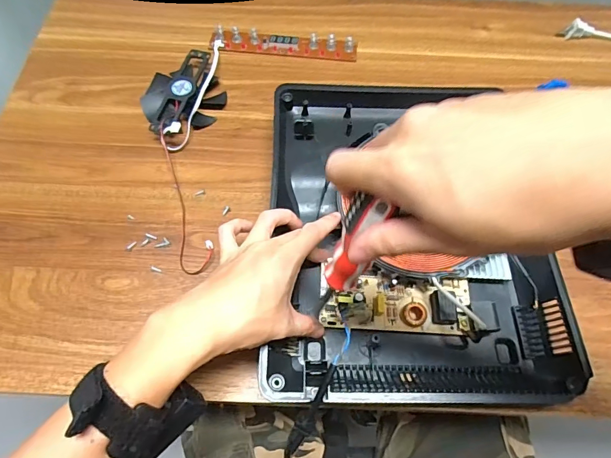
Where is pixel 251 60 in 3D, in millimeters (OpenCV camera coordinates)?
(-75, -236, 568)

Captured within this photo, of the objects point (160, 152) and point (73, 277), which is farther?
point (160, 152)

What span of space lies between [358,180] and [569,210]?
0.289 ft

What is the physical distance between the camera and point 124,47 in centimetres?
57.5

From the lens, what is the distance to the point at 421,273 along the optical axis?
380mm

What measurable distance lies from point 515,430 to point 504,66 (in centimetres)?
49.4

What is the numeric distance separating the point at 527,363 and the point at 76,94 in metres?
0.607

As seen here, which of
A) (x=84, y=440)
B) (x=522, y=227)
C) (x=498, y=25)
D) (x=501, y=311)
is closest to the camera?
(x=522, y=227)

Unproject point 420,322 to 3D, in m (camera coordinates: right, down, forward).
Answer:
(0.107, 0.087, 0.378)

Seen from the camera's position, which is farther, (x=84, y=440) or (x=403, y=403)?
(x=403, y=403)

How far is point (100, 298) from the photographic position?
1.349 feet

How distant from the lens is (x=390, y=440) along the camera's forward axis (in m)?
0.563

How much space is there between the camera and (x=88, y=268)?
1.399 ft

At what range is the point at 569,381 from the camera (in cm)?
34.1

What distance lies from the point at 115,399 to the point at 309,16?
56.6 cm

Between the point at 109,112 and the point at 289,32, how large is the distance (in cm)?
27.4

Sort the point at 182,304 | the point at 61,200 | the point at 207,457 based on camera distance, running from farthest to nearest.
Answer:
1. the point at 207,457
2. the point at 61,200
3. the point at 182,304

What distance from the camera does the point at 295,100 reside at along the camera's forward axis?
0.484 meters

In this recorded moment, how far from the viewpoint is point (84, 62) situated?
55.8cm

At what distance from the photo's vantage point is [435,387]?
37.3 cm

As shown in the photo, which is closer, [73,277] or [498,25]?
[73,277]

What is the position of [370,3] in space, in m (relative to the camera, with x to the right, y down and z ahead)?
(0.102, -0.353, 0.637)

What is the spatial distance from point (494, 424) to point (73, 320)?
51.0 centimetres
